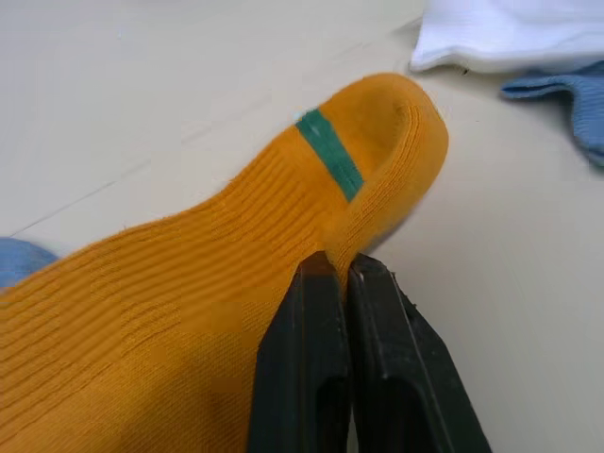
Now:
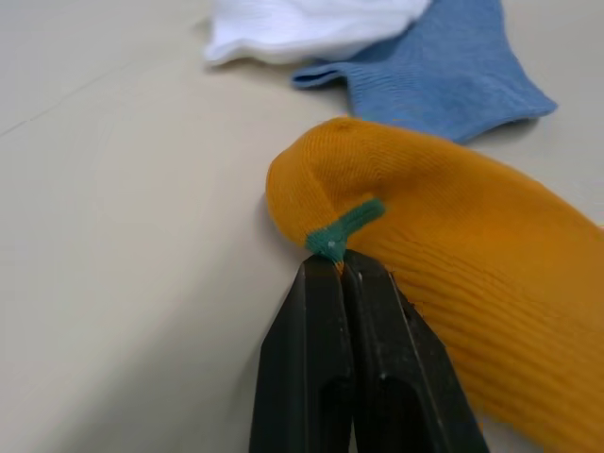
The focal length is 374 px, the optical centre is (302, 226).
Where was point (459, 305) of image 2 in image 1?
out of view
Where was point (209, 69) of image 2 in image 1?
[409, 74]
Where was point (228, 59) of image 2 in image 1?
[433, 65]
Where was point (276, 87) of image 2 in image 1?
[481, 96]
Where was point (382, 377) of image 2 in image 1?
on the gripper
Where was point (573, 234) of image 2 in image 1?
out of view
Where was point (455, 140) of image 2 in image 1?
out of view
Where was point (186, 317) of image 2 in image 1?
hidden
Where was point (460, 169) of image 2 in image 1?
out of view
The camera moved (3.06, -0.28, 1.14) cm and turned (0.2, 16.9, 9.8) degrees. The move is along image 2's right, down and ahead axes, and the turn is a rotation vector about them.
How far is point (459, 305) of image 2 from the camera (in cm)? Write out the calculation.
In image 1: out of view, so can't triangulate
Estimated depth ≈ 8.3 cm
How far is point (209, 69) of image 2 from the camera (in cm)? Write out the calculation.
In image 1: (409, 74)
Lens distortion: small
Without the rotation = (409, 74) rotated by (-0.2, -16.9, -9.8) degrees = (270, 74)
Disparity in x = 270 − 209 = 61 px
Pixels from centre = 270 − 302 = -32 px
Depth = (focal length × move right − pixels from centre × move ahead) / disparity = (374 × 3.06 − (-32) × 1.14) / 61 = (1144.44 − (-36.48)) / 61 = 1180.92 / 61 = 19.4 cm
